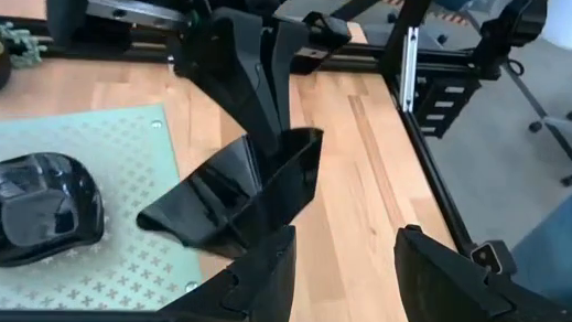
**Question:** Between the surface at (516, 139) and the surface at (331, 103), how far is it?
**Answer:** 151.4 cm

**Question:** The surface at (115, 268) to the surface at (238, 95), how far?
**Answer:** 16.8 cm

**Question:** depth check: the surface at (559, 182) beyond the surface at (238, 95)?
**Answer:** yep

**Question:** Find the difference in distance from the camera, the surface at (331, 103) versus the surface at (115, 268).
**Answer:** 39.3 cm

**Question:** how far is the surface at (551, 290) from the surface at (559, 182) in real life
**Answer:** 111.2 cm

